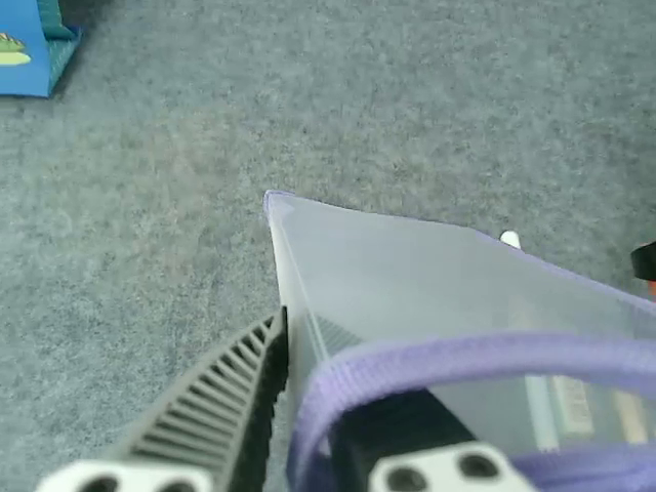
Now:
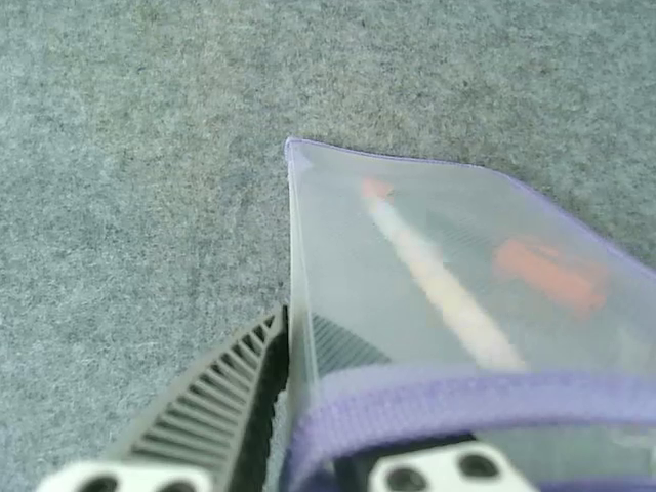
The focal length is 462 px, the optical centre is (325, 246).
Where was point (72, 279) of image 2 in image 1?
[56, 372]
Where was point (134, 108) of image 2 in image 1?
[114, 217]
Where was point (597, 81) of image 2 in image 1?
[503, 151]
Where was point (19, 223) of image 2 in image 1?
[9, 327]
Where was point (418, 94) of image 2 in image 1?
[357, 178]
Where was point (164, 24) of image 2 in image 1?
[139, 148]
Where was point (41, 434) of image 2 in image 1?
out of view
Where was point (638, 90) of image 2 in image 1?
[538, 153]
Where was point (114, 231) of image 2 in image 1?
[96, 323]
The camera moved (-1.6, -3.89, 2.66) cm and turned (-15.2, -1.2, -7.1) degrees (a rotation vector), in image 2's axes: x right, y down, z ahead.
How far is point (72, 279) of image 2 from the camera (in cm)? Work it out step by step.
Same point in image 1: (56, 372)
Lens distortion: small
Without the rotation = (56, 372) rotated by (15.2, 1.2, 7.1) degrees = (70, 214)
Disparity in y = 214 - 279 = -65 px
Pixels from centre = 214 - 246 = -32 px
Depth = (focal length * move down - pixels from centre * move ahead) / disparity = (462 * (-3.89) - (-32) * 2.66) / (-65) = (-1797.18 - (-85.12)) / (-65) = -1712.06 / (-65) = 26.3 cm
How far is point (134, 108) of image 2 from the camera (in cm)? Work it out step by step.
Same point in image 1: (114, 217)
Lens distortion: small
Without the rotation = (114, 217) rotated by (15.2, 1.2, 7.1) degrees = (126, 63)
Disparity in y = 63 - 108 = -45 px
Pixels from centre = 63 - 246 = -183 px
Depth = (focal length * move down - pixels from centre * move ahead) / disparity = (462 * (-3.89) - (-183) * 2.66) / (-45) = (-1797.18 - (-486.78)) / (-45) = -1310.4 / (-45) = 29.1 cm
